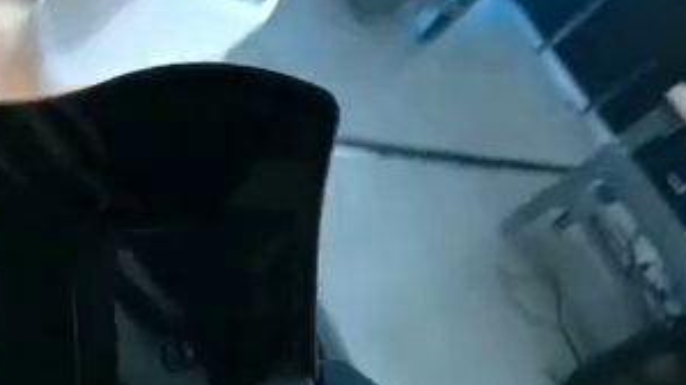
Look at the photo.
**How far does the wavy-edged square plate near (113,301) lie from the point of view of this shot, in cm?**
The wavy-edged square plate near (113,301) sits 13.8 centimeters from the camera.

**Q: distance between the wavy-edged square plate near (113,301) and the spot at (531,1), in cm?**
The estimated distance from the spot at (531,1) to the wavy-edged square plate near (113,301) is 523.8 centimeters.

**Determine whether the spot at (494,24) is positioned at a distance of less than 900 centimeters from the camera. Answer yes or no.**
yes

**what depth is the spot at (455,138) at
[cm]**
In this image, the depth of the spot at (455,138) is roughly 343.2 centimeters.

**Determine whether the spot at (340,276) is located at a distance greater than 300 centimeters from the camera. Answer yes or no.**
no

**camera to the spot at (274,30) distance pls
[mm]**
The distance between the lens and the spot at (274,30) is 2836 millimeters.

